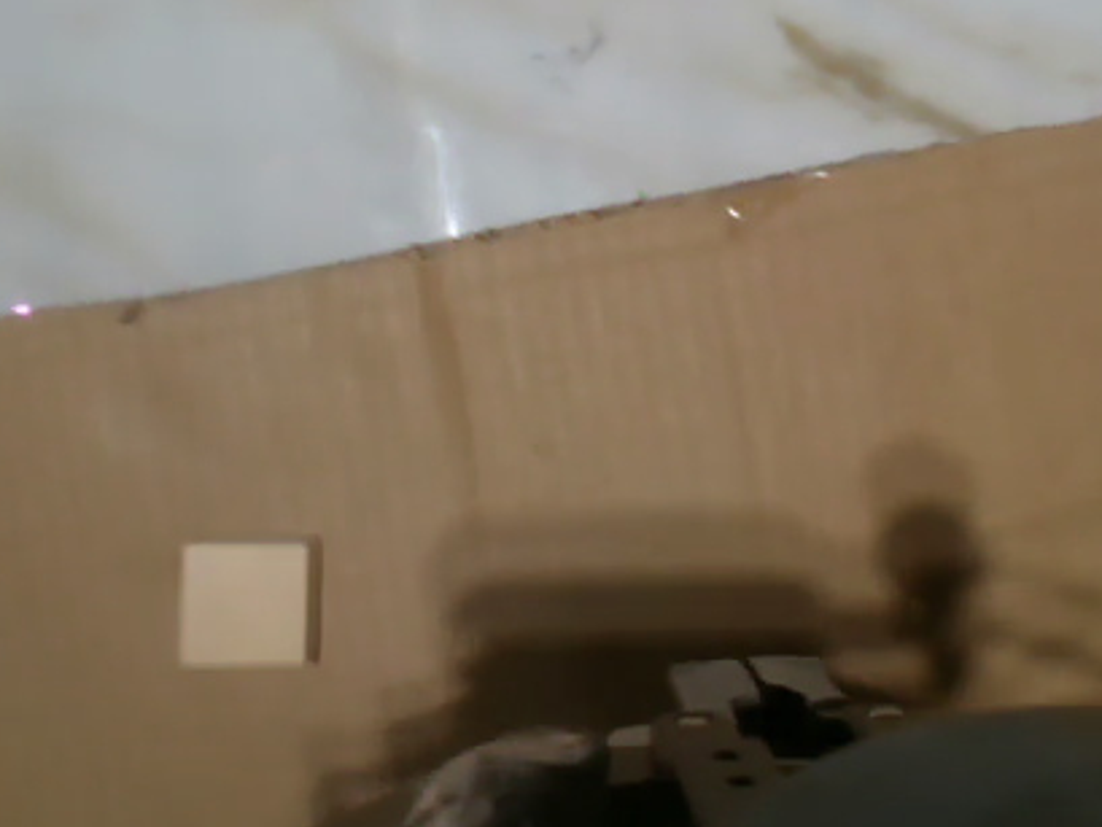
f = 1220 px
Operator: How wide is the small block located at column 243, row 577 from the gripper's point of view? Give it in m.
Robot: 0.034 m
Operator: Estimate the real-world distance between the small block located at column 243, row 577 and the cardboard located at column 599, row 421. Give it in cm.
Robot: 10.4 cm
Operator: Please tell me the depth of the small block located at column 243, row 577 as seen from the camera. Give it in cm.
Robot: 32.3 cm
